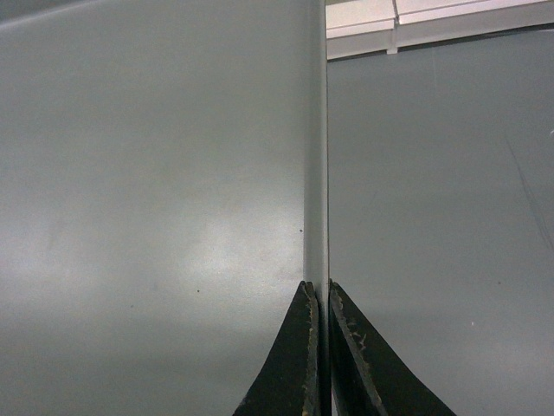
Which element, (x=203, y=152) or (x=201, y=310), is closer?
(x=201, y=310)

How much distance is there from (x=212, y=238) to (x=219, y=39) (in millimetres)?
93

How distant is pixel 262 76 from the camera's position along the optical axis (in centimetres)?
14.1

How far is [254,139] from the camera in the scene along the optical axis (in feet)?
0.427

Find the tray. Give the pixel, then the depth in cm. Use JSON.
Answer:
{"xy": [157, 173], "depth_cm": 13.7}

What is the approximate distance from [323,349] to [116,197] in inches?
3.95

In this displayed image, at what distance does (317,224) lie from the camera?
11.1 cm

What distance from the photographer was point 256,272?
11.2cm

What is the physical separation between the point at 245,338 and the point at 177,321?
2.4cm

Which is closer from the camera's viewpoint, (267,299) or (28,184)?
(267,299)

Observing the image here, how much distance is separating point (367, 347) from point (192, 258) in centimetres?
6.9

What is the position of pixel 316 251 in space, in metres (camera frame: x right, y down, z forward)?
(0.009, 0.011, 0.101)

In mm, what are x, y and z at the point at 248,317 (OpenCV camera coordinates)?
(-11, 32, 108)

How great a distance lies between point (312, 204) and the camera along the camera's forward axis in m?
0.117

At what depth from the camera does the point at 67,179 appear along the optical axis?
149 mm

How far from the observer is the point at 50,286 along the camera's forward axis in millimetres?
133

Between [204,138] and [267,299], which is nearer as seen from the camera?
[267,299]

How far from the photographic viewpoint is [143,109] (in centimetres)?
15.2
